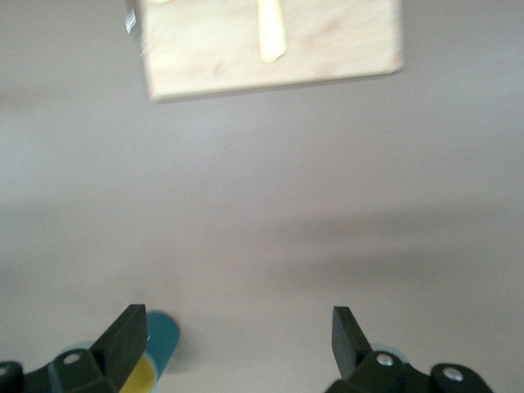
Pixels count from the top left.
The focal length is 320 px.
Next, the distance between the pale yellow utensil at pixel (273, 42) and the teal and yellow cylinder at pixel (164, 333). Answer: 43.7 centimetres.
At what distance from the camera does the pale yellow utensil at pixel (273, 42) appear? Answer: 42.3 centimetres.
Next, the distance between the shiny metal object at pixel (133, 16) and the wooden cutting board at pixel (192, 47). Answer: 9.5 centimetres.
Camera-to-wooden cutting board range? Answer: 43.5 centimetres.
